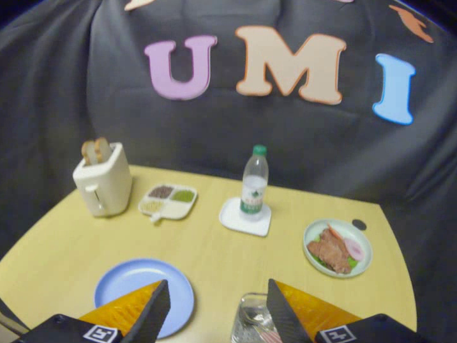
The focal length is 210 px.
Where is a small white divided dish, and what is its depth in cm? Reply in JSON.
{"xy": [168, 201], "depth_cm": 59.6}
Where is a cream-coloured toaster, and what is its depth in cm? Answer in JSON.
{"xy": [104, 184], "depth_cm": 48.0}
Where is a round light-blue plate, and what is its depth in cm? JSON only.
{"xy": [136, 277], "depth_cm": 39.1}
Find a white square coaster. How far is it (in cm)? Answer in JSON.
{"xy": [246, 218], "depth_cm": 55.2}
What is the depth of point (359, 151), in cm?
57.7
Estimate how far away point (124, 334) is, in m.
0.067
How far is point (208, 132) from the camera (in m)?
0.696
